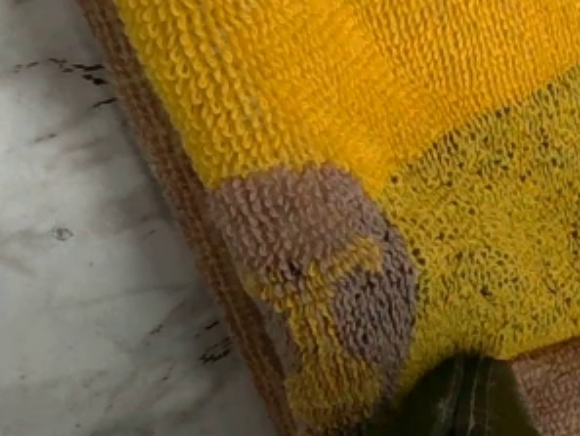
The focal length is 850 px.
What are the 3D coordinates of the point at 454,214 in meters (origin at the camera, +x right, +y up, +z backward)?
(0.026, 0.001, -0.131)

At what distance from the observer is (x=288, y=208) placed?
11.2 cm

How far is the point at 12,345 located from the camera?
0.117 m

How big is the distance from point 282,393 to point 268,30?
51mm

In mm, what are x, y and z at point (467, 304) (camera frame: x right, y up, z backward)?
(28, -14, -133)

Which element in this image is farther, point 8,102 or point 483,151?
point 483,151

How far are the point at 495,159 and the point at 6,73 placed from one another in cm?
6.9

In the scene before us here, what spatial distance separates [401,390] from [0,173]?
0.198ft

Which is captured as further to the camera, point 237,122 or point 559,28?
point 559,28

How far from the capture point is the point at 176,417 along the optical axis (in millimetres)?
130

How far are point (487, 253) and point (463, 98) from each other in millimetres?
25

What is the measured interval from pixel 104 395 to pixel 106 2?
2.05 inches

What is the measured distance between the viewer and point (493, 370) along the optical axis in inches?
5.12

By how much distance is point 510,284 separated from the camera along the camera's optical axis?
13.8 centimetres

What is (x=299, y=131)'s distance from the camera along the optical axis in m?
0.111

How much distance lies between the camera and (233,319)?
0.125 meters

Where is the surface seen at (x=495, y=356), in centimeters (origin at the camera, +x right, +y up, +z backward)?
(3.4, -2.3, -13.9)

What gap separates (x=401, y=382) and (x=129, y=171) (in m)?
0.048

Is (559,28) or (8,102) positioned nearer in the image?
(8,102)

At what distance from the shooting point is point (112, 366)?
4.88 inches

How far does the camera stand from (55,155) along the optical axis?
4.55 inches
